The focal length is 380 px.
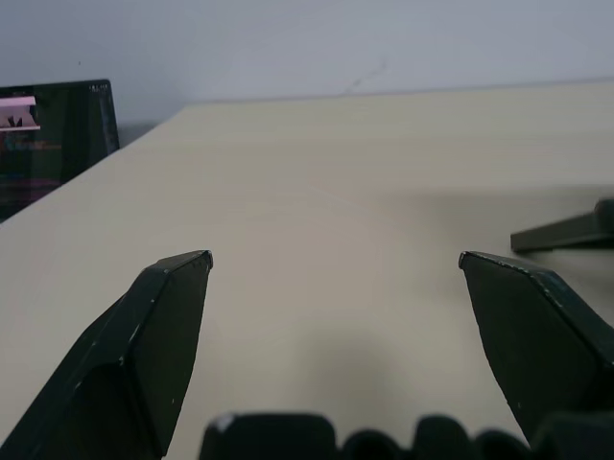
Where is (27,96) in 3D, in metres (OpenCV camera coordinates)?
(-0.425, -0.207, 0.566)

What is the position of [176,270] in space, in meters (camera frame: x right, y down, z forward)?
(-0.027, 0.008, 0.078)

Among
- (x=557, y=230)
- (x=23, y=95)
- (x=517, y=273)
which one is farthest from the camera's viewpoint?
(x=23, y=95)

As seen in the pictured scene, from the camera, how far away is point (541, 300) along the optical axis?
0.071 metres

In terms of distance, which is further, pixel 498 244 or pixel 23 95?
pixel 23 95

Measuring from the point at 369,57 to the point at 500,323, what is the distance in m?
0.618

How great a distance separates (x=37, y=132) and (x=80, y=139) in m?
0.062

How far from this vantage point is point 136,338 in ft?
0.204

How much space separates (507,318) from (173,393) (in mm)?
72

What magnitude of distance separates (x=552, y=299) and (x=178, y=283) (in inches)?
2.86

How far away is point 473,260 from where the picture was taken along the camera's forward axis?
0.098 m

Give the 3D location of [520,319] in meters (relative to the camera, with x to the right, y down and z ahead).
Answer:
(0.044, 0.018, 0.077)

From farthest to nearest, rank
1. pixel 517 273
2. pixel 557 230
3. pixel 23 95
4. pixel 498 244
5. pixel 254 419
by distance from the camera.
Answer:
pixel 23 95
pixel 498 244
pixel 557 230
pixel 517 273
pixel 254 419

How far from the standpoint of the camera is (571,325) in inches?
2.53

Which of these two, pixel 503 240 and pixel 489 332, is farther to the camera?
pixel 503 240

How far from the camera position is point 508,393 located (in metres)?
0.081

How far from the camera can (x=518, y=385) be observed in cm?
7.7

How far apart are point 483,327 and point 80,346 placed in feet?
0.283

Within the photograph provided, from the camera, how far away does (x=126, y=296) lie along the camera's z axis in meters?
0.070

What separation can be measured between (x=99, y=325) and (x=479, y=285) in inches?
3.35

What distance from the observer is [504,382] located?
82 mm

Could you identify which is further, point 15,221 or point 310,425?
point 15,221

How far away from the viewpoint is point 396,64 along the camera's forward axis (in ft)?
2.029
